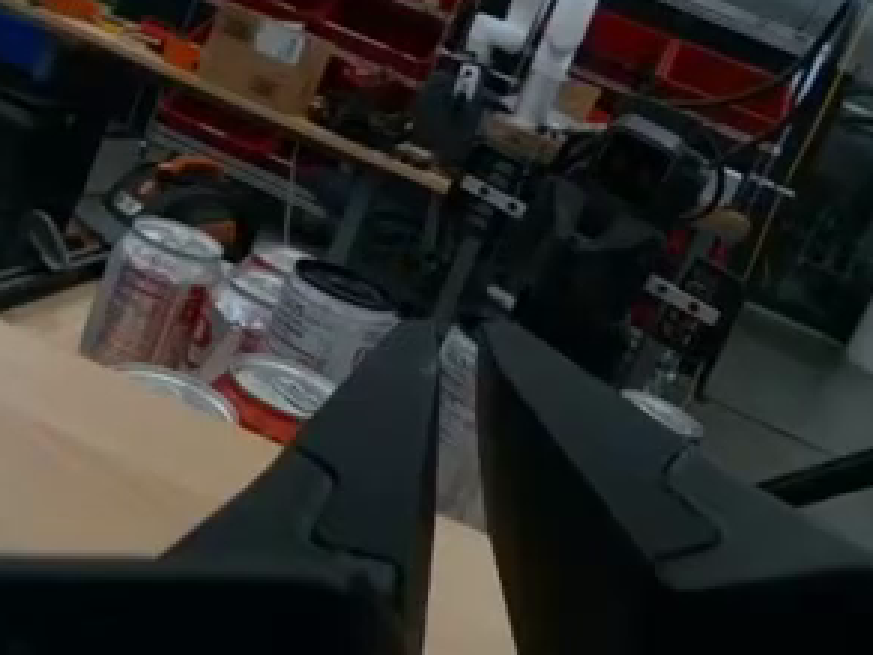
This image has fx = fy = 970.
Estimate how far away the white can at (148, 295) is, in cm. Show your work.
True size ≈ 5.6 cm
Opposite edges: (102, 278), (197, 314)
Size in the image = sqrt((197 - 102)^2 + (314 - 278)^2) = 102 px
Depth = focal length * true size / size in the image = 970 * 5.6 / 102 = 53.3 cm
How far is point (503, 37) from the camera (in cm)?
221.3
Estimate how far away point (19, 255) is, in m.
0.71
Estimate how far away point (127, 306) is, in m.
0.53
